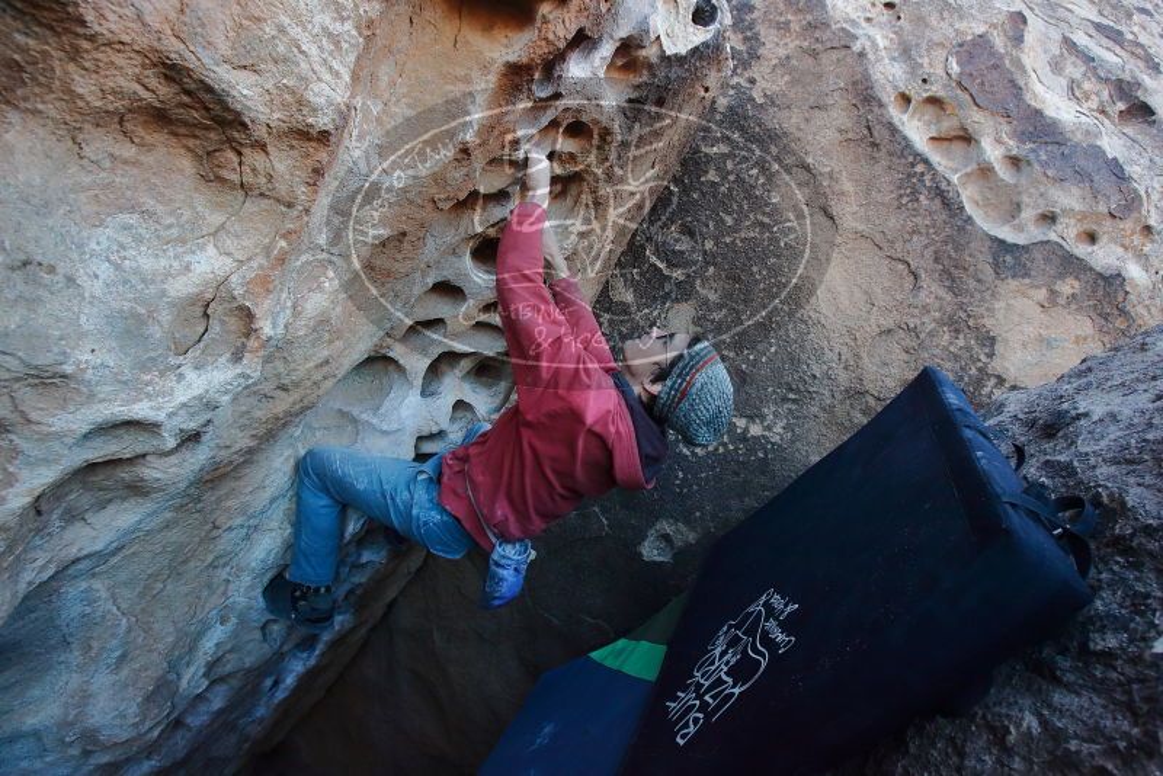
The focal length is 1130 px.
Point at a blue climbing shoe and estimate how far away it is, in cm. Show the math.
Pixel: (505, 573)
Edge pixels: (489, 608), (521, 539)
Apparent size = sqrt((521 - 489)**2 + (608 - 539)**2) = 76 px
Physical size ~ 21.8 cm
Distance from the camera = focal length * physical size / apparent size = 1130 * 21.8 / 76 = 324.1 cm
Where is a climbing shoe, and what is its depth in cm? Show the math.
Pixel: (300, 603)
Edge pixels: (263, 589), (333, 616)
Apparent size = sqrt((333 - 263)**2 + (616 - 589)**2) = 75 px
Physical size ~ 24.1 cm
Distance from the camera = focal length * physical size / apparent size = 1130 * 24.1 / 75 = 363.1 cm
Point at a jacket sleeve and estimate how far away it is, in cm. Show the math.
Pixel: (528, 300)
Edge pixels: (518, 205), (538, 384)
Apparent size = sqrt((538 - 518)**2 + (384 - 205)**2) = 180 px
Physical size ~ 45.9 cm
Distance from the camera = focal length * physical size / apparent size = 1130 * 45.9 / 180 = 288.1 cm
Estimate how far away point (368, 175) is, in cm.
287.9
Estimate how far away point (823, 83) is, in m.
3.86
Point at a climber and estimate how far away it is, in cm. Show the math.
Pixel: (525, 445)
Edge pixels: (272, 611), (678, 332)
Apparent size = sqrt((678 - 272)**2 + (611 - 332)**2) = 493 px
Physical size ~ 131.1 cm
Distance from the camera = focal length * physical size / apparent size = 1130 * 131.1 / 493 = 300.5 cm
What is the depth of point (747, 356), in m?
3.85
